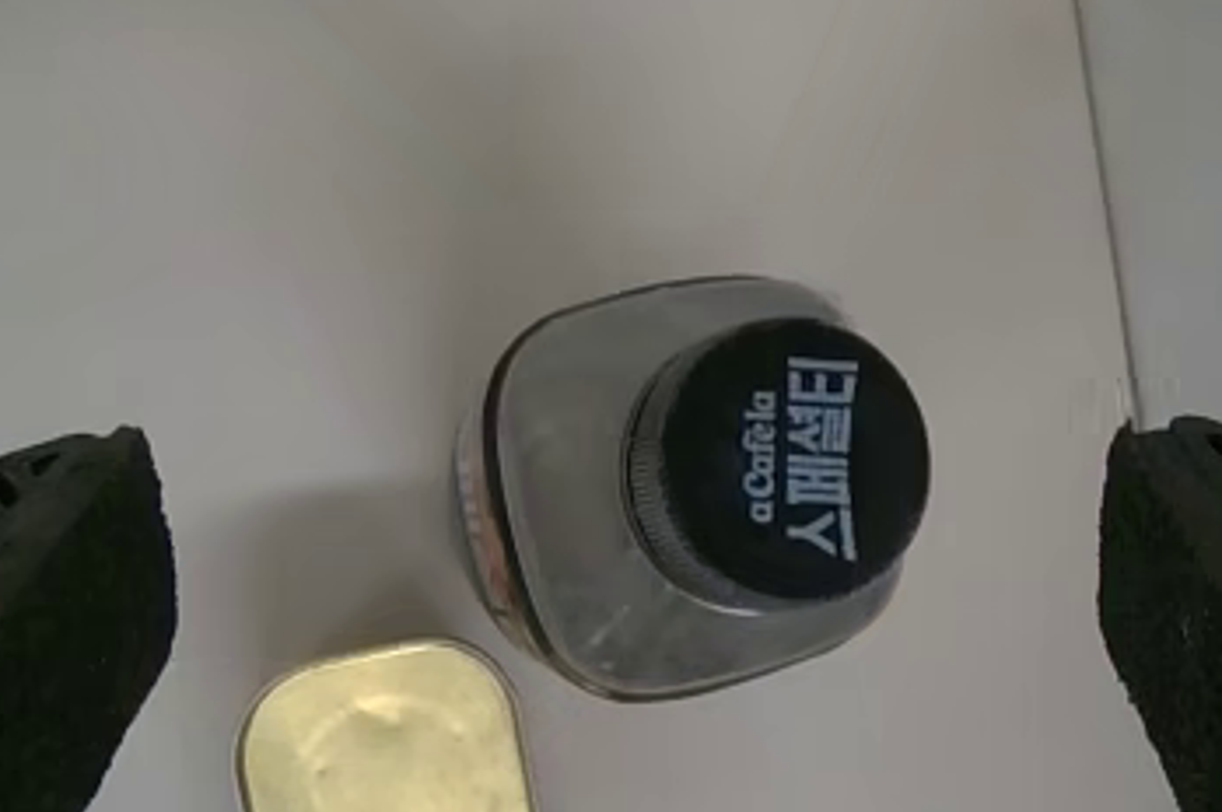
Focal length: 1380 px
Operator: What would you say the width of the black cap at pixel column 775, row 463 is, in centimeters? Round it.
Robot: 4 cm
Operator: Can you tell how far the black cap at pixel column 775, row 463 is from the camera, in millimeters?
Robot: 180 mm
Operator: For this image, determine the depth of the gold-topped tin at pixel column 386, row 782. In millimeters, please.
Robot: 269 mm
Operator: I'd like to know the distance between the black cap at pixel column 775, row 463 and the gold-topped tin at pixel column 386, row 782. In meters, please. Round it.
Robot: 0.13 m
